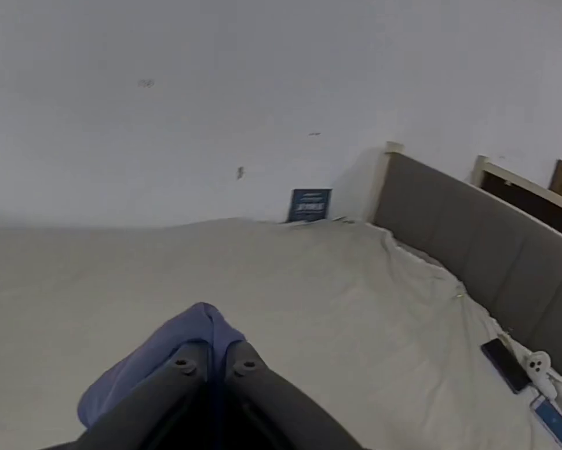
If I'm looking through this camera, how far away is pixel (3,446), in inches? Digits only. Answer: 11.5
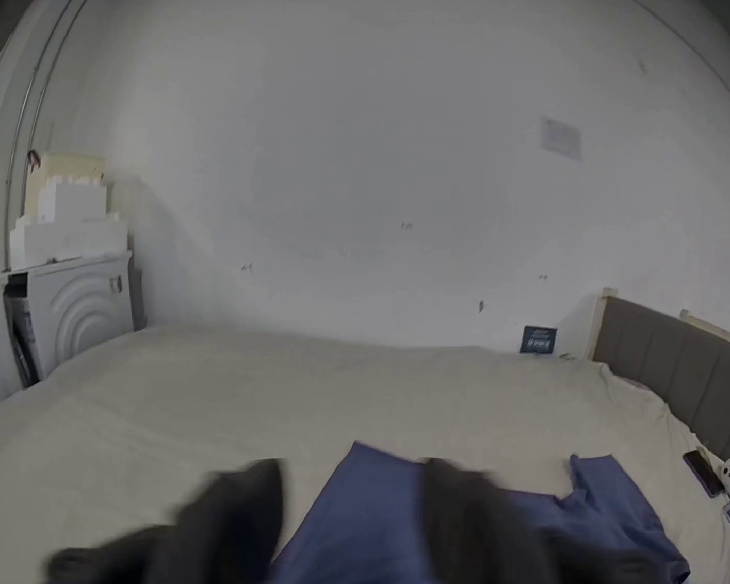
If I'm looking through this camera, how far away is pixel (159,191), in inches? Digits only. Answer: 45.1
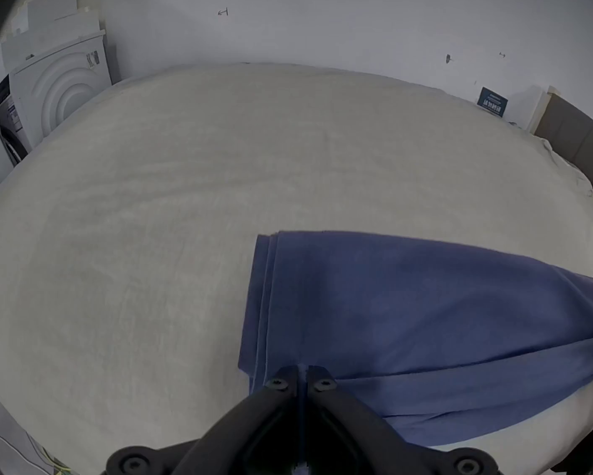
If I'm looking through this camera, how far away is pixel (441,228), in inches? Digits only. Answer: 7.9
